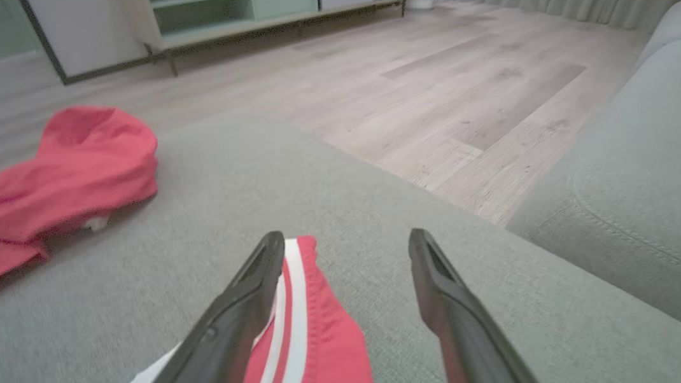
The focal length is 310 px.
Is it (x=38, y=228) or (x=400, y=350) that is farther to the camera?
(x=38, y=228)

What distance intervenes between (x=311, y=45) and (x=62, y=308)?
214.6cm

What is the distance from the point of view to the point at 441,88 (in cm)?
148.6

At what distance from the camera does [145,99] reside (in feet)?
4.834

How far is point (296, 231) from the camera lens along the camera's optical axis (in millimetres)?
254

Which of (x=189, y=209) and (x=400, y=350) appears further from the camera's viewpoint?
(x=189, y=209)

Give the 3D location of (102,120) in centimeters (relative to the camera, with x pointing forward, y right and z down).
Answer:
(34.0, -25.7, -7.7)

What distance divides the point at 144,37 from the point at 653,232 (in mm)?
2073

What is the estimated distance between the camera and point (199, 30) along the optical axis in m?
1.709

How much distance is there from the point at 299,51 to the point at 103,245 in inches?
76.98

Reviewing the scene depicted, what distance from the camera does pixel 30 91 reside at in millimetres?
1618

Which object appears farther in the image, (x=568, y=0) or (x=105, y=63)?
(x=568, y=0)

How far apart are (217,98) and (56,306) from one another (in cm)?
139.8

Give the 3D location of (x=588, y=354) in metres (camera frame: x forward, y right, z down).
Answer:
(0.171, 0.145, 0.095)

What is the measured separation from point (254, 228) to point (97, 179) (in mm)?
133

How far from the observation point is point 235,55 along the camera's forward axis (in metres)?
1.967

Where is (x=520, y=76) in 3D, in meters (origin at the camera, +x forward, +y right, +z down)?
(1.611, 0.913, -0.583)

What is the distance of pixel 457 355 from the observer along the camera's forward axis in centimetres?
6.3

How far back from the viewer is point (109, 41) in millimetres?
1698

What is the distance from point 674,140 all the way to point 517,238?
343 mm

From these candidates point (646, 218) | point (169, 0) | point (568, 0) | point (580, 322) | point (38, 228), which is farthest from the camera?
point (568, 0)

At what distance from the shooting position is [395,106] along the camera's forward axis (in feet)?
4.402

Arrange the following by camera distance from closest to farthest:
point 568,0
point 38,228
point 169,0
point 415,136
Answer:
point 38,228, point 415,136, point 169,0, point 568,0
